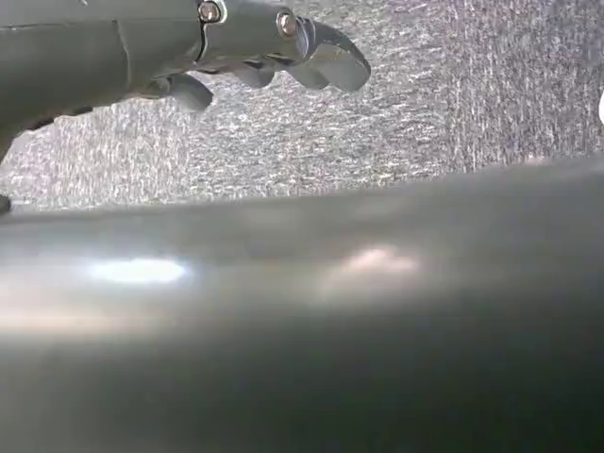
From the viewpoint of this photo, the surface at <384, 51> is 0.510 metres away.
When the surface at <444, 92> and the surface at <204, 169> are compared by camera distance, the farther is the surface at <204, 169>.
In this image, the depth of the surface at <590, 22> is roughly 0.439 metres.
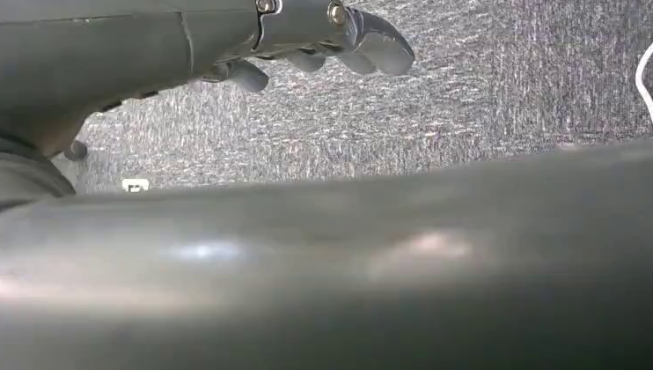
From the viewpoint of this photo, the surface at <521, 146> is 0.455 metres away.
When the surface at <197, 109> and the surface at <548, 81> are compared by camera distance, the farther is the surface at <197, 109>.
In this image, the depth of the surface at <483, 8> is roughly 0.468 metres.
